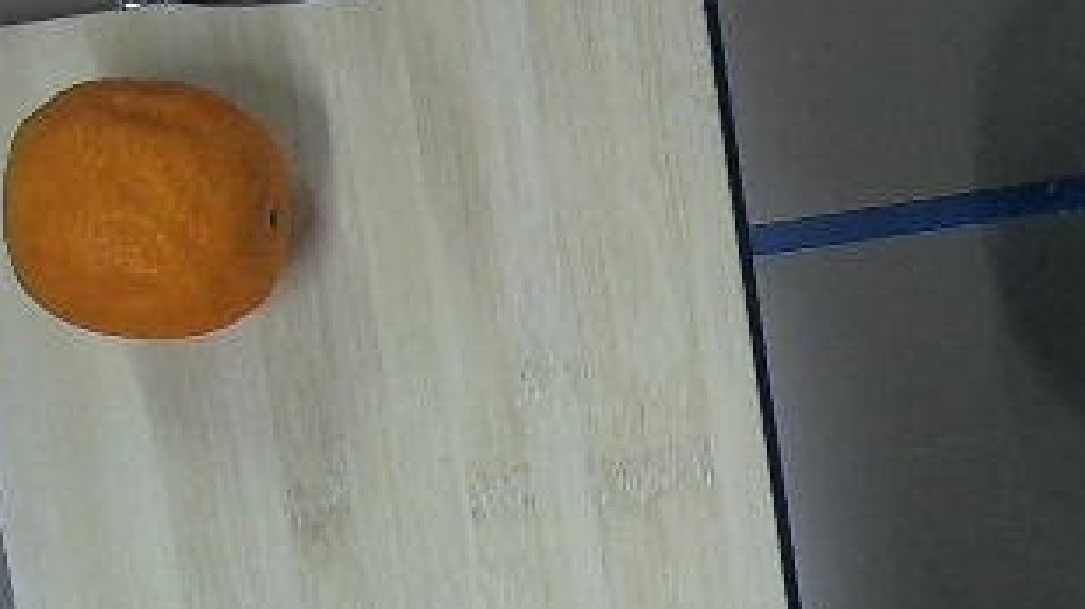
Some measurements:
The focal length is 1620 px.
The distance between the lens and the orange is 0.44 m.
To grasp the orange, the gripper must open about 0.08 m.
